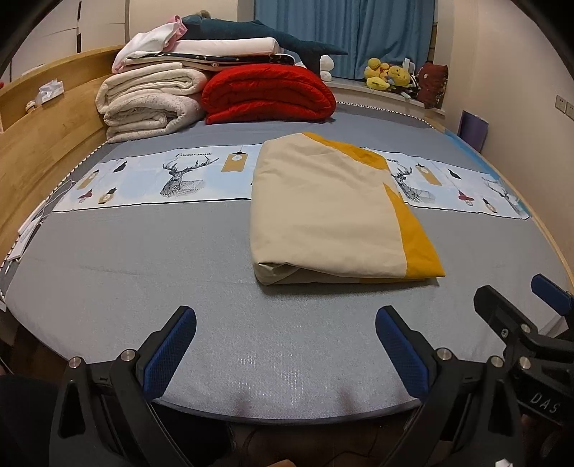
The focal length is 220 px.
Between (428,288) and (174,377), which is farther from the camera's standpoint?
(428,288)

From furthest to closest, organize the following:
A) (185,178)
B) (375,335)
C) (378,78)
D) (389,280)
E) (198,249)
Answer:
(378,78) → (185,178) → (198,249) → (389,280) → (375,335)

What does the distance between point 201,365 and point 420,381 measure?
0.827 ft

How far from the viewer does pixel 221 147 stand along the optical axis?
2.150 feet

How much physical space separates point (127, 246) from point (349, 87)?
1466 mm

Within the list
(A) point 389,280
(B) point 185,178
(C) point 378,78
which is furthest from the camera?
(C) point 378,78

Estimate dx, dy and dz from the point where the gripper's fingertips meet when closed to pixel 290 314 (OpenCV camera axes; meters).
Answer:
(0.006, 0.060, 0.157)

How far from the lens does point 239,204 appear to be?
1.467 ft

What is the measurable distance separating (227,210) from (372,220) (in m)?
0.278

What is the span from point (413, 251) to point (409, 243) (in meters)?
0.016

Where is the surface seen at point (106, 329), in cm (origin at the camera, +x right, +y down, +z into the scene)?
(-28.0, 13.3, 23.9)

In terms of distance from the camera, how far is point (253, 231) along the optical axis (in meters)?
0.314

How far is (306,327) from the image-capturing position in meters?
0.274

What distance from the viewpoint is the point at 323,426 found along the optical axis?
0.629 ft

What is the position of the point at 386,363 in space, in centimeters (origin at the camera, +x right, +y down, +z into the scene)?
(13.0, 15.4, 23.4)

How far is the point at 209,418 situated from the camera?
0.192 meters

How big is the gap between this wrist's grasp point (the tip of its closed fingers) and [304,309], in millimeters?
172

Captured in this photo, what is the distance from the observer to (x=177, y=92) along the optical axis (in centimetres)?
71.7

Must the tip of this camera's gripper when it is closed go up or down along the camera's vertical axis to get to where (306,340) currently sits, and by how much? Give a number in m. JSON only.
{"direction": "down", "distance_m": 0.088}

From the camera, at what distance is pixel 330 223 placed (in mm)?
309

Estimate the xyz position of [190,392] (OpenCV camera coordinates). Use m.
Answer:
(-0.116, 0.180, 0.205)

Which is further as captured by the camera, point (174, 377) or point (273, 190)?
point (273, 190)

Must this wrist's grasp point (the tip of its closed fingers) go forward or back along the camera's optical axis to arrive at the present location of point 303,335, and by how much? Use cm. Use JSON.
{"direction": "forward", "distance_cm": 13.6}

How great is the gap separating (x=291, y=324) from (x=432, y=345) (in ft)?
0.695

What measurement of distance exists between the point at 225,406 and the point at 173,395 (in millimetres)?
68

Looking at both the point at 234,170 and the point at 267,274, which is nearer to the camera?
the point at 267,274

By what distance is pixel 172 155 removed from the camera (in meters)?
0.633
